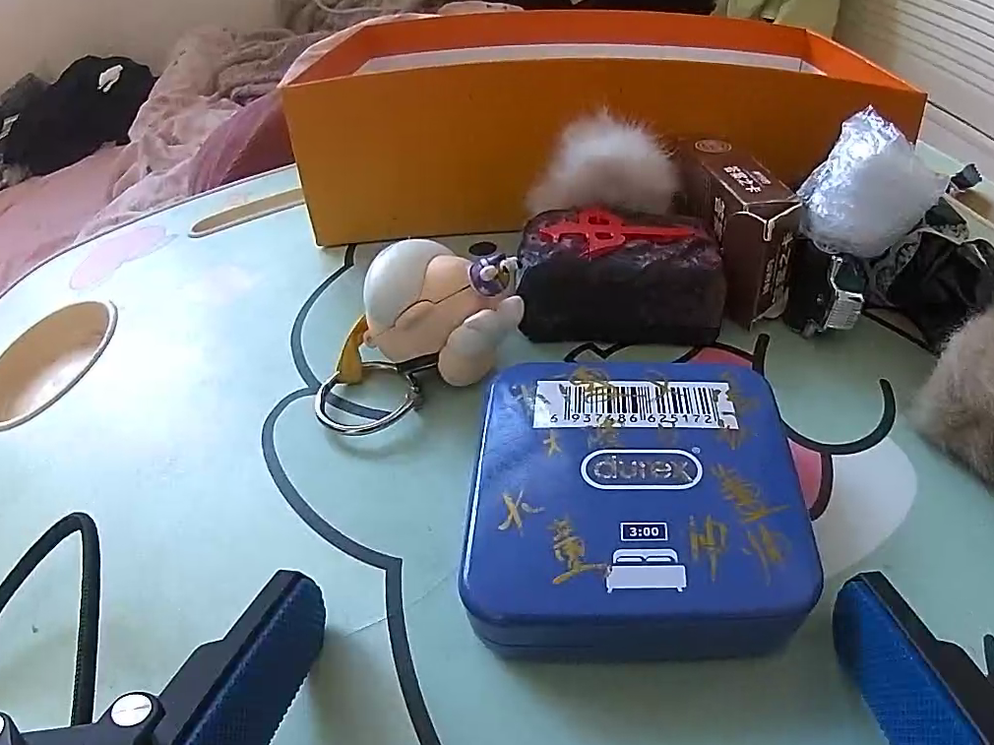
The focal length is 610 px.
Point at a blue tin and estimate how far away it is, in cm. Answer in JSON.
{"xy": [639, 509], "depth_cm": 11.9}
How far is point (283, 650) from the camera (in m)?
0.10
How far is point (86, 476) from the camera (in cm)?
13.6
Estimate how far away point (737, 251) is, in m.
0.19
